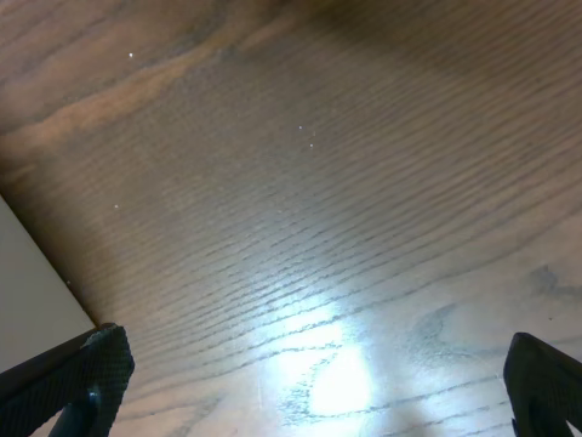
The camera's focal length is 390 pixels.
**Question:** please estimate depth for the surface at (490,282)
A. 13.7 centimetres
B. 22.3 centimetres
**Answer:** B

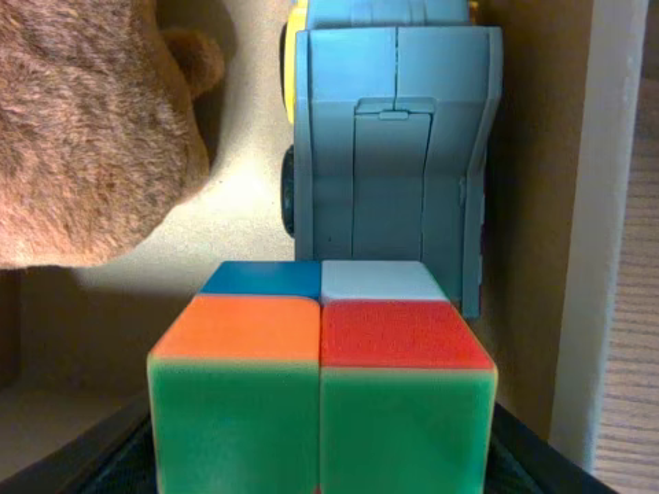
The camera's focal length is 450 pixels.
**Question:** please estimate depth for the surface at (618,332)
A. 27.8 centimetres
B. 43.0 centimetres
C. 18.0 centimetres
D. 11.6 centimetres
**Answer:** C

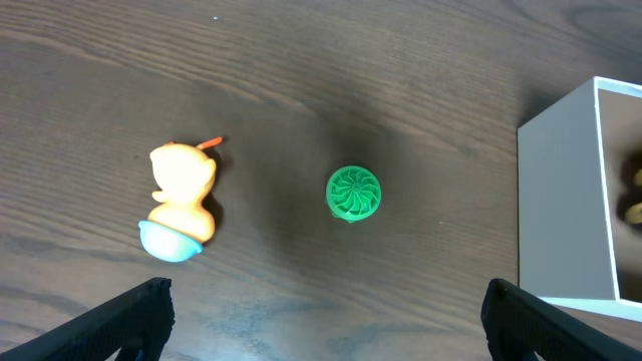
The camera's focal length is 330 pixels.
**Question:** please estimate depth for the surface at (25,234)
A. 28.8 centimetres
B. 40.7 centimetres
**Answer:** A

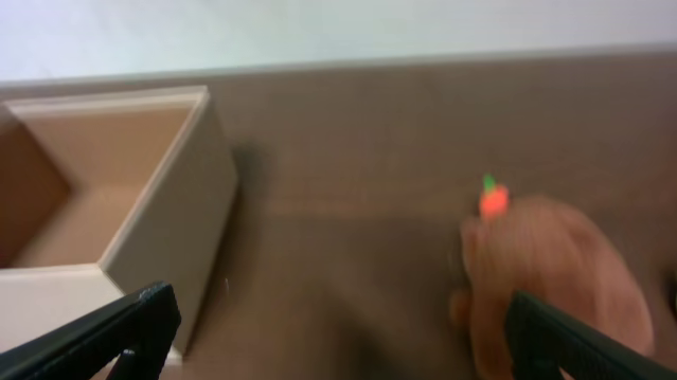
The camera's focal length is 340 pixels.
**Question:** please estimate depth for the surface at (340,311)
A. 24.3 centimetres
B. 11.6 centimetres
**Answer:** A

